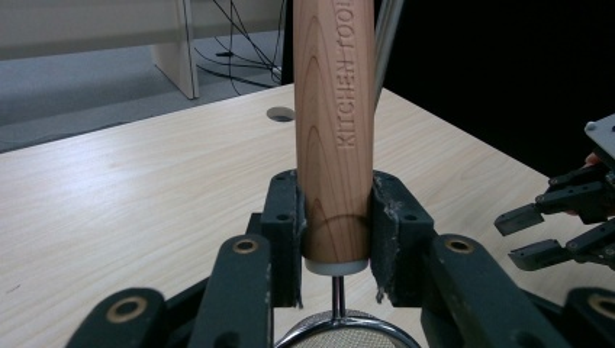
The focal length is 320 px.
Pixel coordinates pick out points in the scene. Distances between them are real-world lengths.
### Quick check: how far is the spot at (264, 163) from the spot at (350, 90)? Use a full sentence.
The vector from the spot at (264, 163) to the spot at (350, 90) has a length of 0.334m.

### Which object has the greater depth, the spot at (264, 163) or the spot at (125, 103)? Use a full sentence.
In terms of distance to the camera, between the spot at (264, 163) and the spot at (125, 103) the larger belongs to the spot at (125, 103).

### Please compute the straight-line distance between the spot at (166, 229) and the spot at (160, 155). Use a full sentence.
The spot at (166, 229) and the spot at (160, 155) sit about 0.122m from each other.

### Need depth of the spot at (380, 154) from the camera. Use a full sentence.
Seen from the camera, the spot at (380, 154) lies at a depth of 0.472m.

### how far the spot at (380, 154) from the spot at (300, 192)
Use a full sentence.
The 3D distance between the spot at (380, 154) and the spot at (300, 192) comes to 0.394m.

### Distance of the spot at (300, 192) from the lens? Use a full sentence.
The spot at (300, 192) has a depth from the camera of 0.096m.

